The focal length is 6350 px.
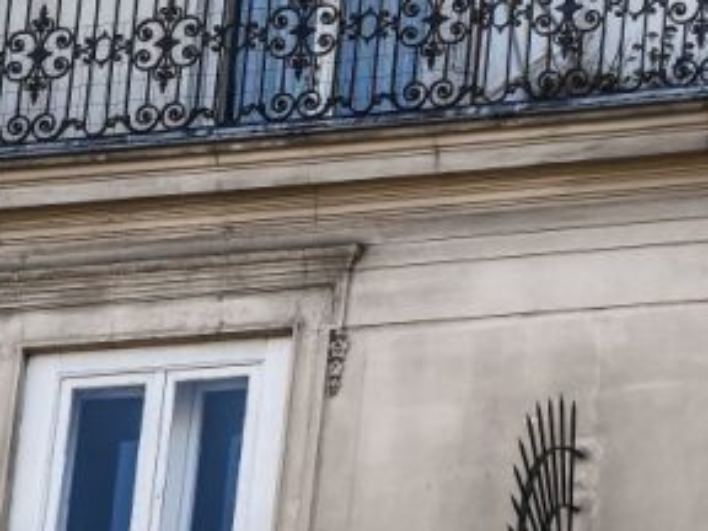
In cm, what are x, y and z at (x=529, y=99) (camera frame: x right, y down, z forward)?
(73, -69, 2639)

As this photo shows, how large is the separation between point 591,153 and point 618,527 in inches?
65.2

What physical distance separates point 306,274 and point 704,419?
77.6 inches

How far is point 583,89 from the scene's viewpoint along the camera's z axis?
26479 mm

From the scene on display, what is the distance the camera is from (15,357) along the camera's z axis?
88.4 ft

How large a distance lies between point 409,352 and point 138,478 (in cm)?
126

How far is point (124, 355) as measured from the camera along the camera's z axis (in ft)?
87.8

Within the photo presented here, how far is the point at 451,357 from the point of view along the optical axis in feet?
85.8

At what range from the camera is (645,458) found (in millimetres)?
25573

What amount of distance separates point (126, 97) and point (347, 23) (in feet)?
3.29

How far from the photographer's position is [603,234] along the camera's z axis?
26.2 meters

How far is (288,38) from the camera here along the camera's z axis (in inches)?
1090

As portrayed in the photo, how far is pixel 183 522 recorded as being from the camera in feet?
86.6

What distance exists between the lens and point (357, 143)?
87.0 ft

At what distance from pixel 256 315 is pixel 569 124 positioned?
156 centimetres

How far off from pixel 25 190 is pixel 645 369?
9.68ft

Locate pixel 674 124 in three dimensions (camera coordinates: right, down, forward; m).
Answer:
(1.32, -0.58, 26.01)

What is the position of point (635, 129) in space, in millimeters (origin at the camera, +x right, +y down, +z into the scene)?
(1157, -561, 26071)
